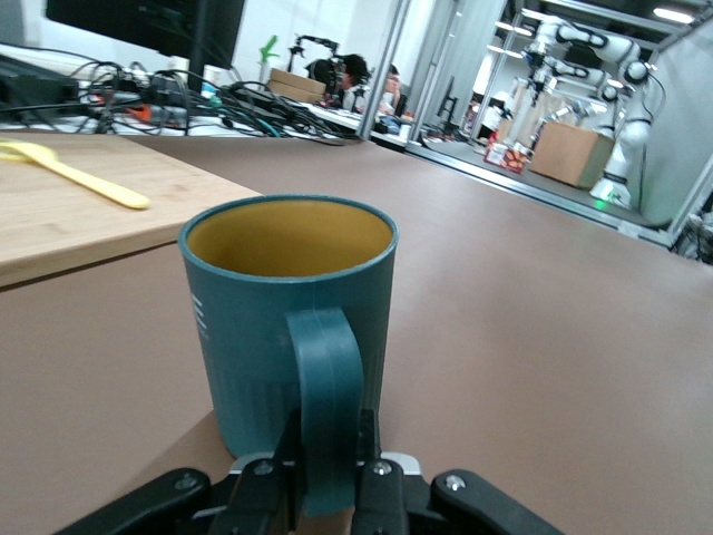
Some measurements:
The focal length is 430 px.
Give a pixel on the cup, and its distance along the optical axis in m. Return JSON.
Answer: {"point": [289, 323], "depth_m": 0.130}
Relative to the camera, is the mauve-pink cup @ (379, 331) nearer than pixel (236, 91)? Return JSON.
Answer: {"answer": null}
